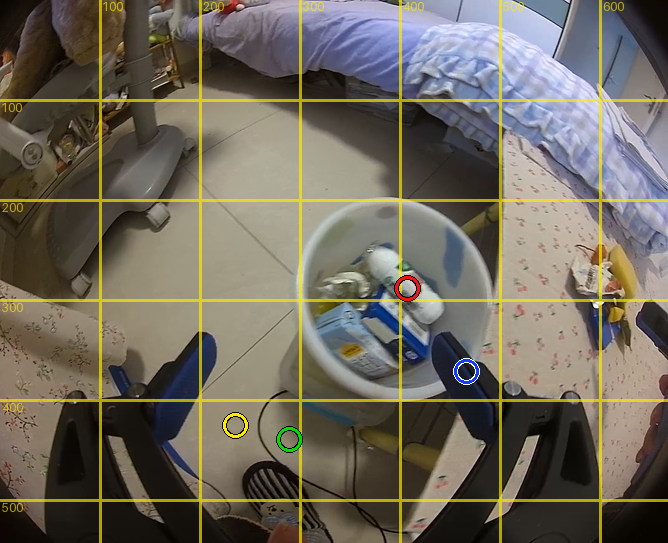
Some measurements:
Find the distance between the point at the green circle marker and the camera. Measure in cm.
38.8 centimetres from the camera.
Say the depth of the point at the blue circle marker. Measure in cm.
7.5 centimetres.
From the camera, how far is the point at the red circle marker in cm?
About 27.2 centimetres from the camera.
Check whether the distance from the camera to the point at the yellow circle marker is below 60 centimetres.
yes
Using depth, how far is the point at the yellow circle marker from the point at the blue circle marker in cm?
It's about 46.8 centimetres.
